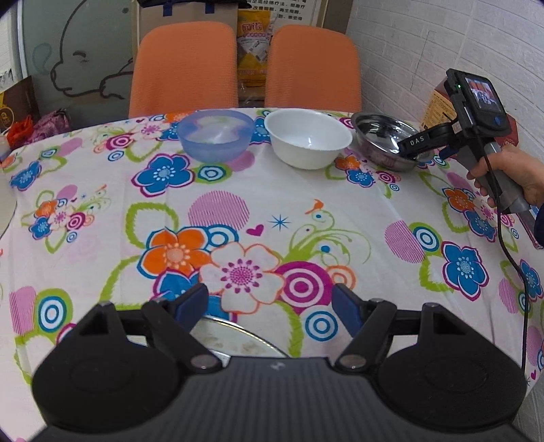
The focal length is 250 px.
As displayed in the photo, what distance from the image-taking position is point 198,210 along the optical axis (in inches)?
10.14

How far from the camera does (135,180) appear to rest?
276 mm

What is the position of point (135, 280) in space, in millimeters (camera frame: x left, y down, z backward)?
(129, 48, -194)

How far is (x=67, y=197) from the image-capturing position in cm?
24.2

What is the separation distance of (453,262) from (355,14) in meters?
1.33

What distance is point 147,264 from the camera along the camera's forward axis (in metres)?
0.21

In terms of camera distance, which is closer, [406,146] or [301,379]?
[301,379]

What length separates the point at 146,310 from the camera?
0.09m

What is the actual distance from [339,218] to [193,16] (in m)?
1.05

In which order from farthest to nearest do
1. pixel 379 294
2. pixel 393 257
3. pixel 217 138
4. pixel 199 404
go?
pixel 217 138 → pixel 393 257 → pixel 379 294 → pixel 199 404

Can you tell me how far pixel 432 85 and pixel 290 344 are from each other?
0.89 meters

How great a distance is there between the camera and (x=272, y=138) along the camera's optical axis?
0.30 m

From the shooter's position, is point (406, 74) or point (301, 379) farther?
point (406, 74)

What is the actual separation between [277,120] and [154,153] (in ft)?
0.59

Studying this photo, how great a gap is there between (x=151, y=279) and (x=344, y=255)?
7.20 inches

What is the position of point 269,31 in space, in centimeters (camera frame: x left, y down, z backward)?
(5.6, -95.2, -96.9)

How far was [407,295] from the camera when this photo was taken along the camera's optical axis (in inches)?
8.69

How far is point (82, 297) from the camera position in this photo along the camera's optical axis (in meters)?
0.17

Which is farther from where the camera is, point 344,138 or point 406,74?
point 406,74

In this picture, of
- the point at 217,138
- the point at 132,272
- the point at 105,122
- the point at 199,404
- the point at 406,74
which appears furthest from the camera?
the point at 105,122

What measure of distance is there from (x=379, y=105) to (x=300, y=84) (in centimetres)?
39.3

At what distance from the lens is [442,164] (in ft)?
1.37

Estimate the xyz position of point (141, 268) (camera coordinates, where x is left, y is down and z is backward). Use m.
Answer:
(0.127, 0.039, -0.203)
